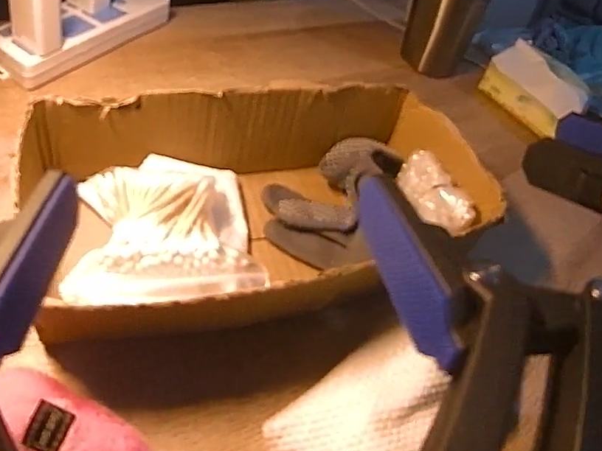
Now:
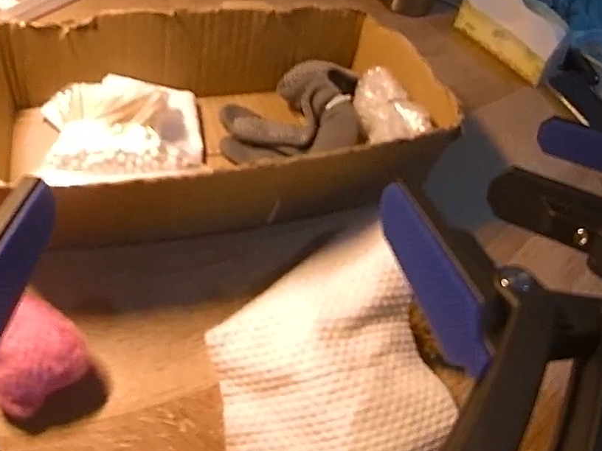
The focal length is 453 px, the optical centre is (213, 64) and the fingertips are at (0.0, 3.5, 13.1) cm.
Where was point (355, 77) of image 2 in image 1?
[399, 159]
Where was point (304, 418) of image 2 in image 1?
out of view
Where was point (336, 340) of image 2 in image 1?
[390, 429]
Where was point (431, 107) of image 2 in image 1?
[475, 194]
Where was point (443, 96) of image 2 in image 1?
[486, 182]
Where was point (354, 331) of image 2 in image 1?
[405, 420]
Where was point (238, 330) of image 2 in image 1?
[296, 423]
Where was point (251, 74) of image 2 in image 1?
[292, 151]
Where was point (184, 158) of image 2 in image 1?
[241, 258]
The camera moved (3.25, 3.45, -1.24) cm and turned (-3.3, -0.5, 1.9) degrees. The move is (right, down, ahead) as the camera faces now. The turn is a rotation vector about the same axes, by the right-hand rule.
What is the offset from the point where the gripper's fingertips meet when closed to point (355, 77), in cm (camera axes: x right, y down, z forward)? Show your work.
Same point in image 1: (399, 159)
Lens distortion: too large to triangulate
Depth ≈ 31.2 cm
Right of the camera ≈ 10.1 cm
Down from the camera ≈ 1.0 cm
Offset = (right, down, depth) - fingertips = (10.1, 1.0, 31.2) - (0.0, 3.5, 13.1) = (10.1, -2.5, 18.1) cm
Is that point where the fingertips would close? no
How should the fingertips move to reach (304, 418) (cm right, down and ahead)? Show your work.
Same point in image 1: out of view, so can't triangulate
Depth ≈ 13.9 cm
Right of the camera ≈ 3.7 cm
Down from the camera ≈ 14.4 cm
Offset = (right, down, depth) - fingertips = (3.7, 14.4, 13.9) - (0.0, 3.5, 13.1) = (3.7, 10.9, 0.8) cm
Is that point where the fingertips would close? no
